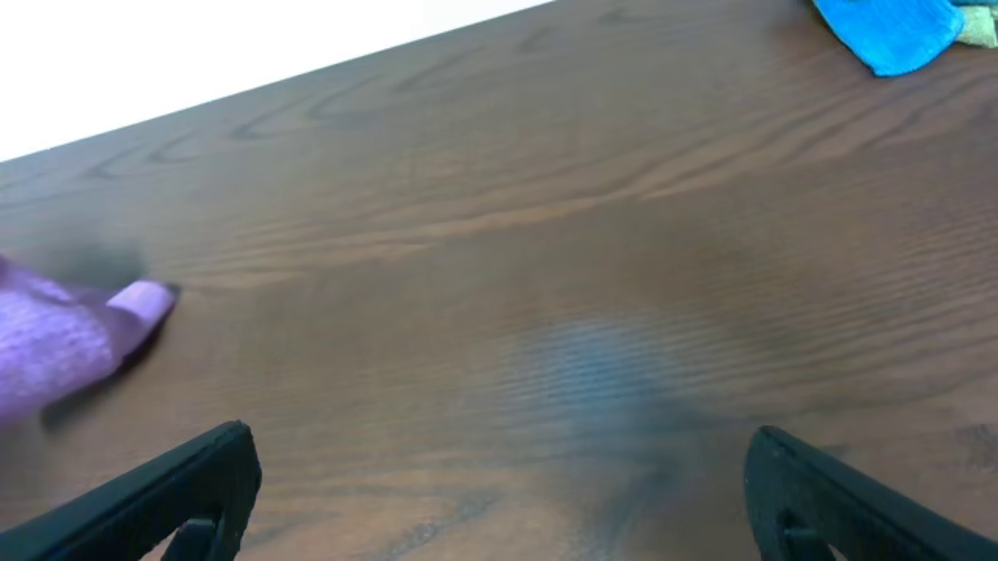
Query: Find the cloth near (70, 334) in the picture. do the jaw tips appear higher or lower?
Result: lower
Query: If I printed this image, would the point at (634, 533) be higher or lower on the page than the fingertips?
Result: lower
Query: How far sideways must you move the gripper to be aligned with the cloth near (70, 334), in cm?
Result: left by 27.1
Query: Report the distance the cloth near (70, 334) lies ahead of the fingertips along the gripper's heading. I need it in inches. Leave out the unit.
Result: 7.9
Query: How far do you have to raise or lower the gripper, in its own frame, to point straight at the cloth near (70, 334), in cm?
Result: down by 9.4
